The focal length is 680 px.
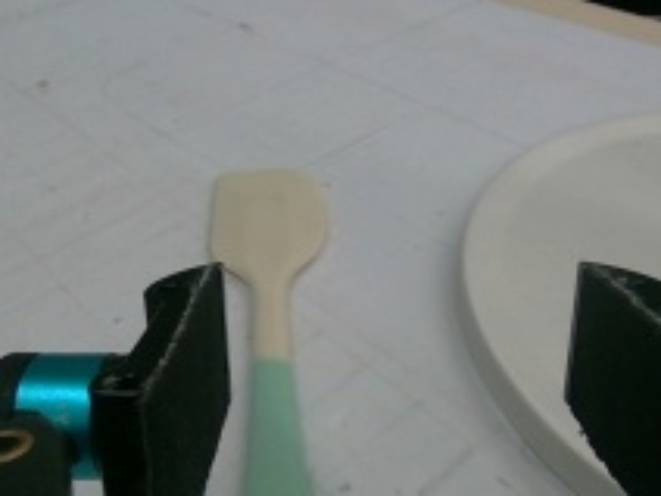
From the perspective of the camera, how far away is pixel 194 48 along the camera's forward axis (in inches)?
14.97

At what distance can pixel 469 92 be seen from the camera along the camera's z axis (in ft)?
1.07

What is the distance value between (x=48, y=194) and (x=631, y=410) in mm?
242

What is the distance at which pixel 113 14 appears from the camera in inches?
16.92

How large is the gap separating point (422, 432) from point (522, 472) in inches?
1.04

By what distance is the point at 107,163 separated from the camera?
0.29 metres

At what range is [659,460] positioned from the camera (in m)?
0.08

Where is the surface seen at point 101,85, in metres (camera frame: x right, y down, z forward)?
(-0.117, -0.082, 0.350)

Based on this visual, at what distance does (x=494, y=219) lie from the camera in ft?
0.74

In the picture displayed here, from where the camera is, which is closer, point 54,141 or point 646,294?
point 646,294

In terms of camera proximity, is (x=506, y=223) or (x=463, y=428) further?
(x=506, y=223)

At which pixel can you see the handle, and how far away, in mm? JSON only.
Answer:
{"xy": [285, 491], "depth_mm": 160}

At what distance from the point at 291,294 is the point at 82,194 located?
0.348 feet

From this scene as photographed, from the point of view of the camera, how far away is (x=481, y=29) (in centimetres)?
38.3

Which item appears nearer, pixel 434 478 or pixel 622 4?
pixel 434 478

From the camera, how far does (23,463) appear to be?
0.199 ft

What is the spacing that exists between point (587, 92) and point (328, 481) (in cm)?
23.6

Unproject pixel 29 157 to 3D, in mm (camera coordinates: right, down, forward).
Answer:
(-130, -39, 295)
